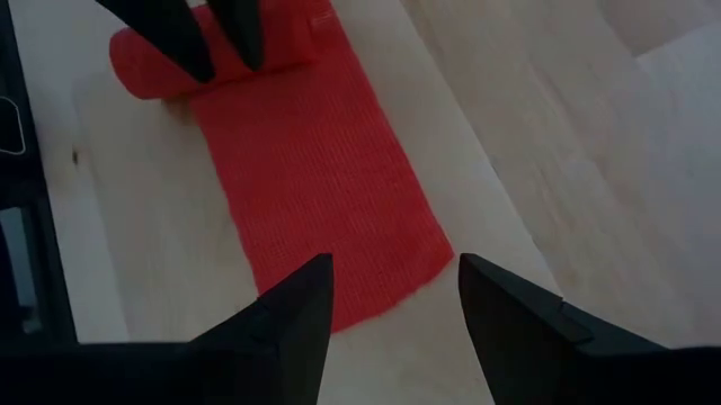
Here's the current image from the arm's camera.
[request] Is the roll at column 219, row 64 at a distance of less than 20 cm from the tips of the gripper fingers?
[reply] Yes.
